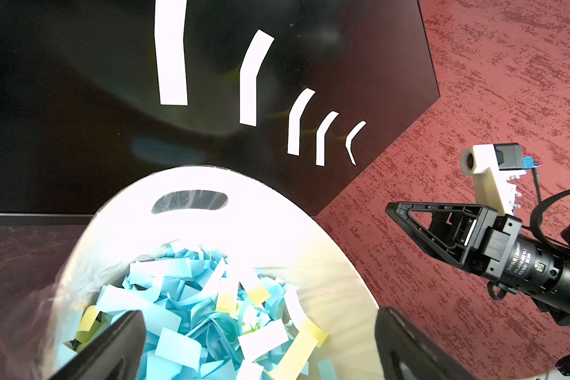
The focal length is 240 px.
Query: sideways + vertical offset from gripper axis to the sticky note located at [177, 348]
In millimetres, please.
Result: 63 mm left, 100 mm down
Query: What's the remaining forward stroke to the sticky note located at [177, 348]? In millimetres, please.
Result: Approximately 48 mm
